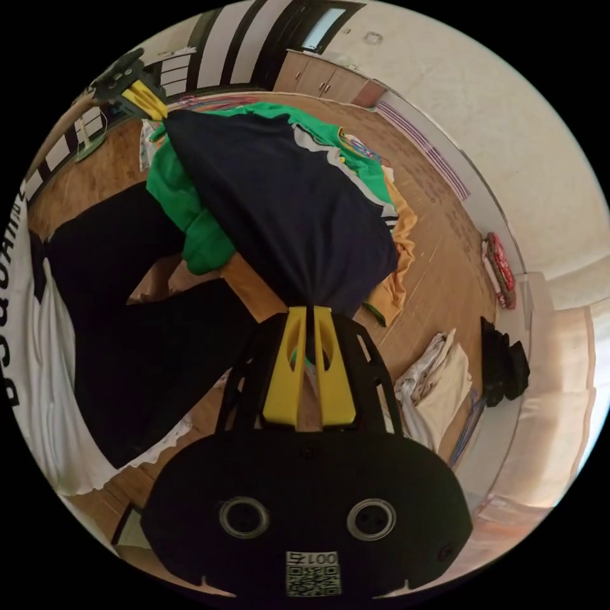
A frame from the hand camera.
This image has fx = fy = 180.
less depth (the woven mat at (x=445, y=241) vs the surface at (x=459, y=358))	surface at (x=459, y=358)
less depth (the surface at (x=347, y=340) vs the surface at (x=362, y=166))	surface at (x=347, y=340)
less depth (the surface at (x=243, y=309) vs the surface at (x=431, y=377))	surface at (x=243, y=309)
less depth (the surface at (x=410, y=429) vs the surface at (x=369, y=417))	surface at (x=369, y=417)
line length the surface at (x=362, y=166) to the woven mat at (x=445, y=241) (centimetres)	57
